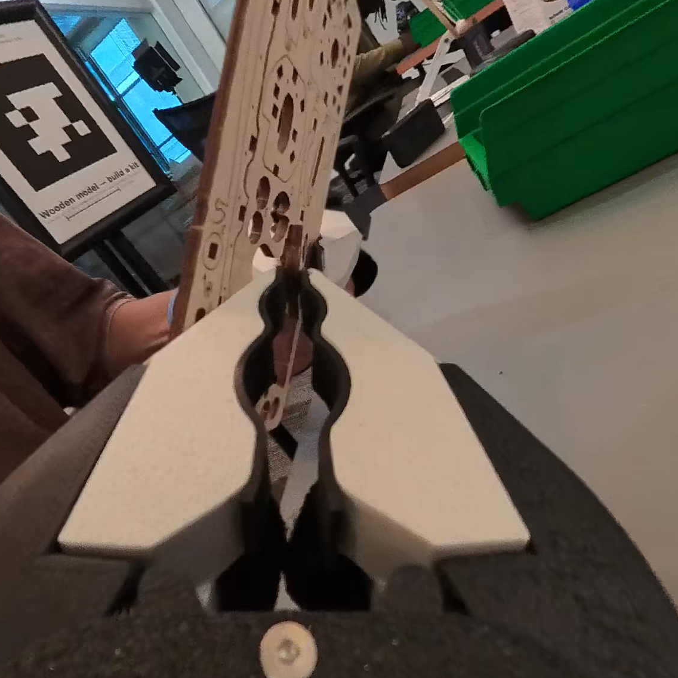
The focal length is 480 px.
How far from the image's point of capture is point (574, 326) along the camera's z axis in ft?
0.915

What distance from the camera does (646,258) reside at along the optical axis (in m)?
0.294

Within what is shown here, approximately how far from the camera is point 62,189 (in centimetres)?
57.8

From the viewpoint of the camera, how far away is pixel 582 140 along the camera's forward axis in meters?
0.364

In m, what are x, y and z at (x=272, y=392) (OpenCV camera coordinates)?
(-0.022, 0.017, 0.152)

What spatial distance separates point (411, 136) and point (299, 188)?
25.35 inches

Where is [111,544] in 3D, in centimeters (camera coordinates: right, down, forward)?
(-3.0, 2.7, 6.2)

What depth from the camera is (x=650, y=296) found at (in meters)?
0.267

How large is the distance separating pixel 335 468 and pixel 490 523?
2.3 centimetres

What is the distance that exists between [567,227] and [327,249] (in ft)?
0.839

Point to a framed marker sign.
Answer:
[16, 121]

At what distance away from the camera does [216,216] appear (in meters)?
0.120

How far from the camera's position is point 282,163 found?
14.9 centimetres

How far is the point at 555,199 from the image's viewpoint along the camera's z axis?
0.392 m
